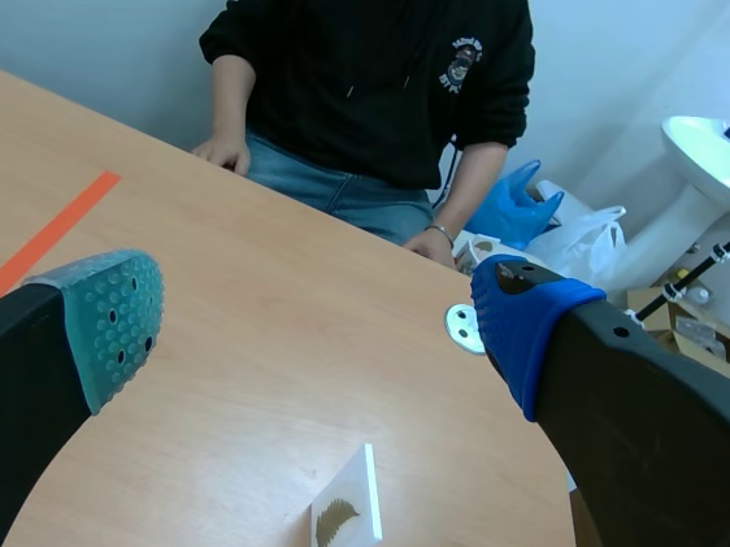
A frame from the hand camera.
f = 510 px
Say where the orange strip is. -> The orange strip is on the tabletop.
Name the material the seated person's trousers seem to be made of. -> Blue denim
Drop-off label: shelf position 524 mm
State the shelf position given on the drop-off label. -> The shelf position is 524 mm.
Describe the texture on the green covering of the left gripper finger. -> Small raised round bumps
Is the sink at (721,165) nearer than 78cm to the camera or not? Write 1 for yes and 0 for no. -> 0
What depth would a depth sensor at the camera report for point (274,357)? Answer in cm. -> 50.3
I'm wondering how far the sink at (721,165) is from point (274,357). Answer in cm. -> 182.8
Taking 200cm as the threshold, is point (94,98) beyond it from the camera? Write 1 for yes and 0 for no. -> 0
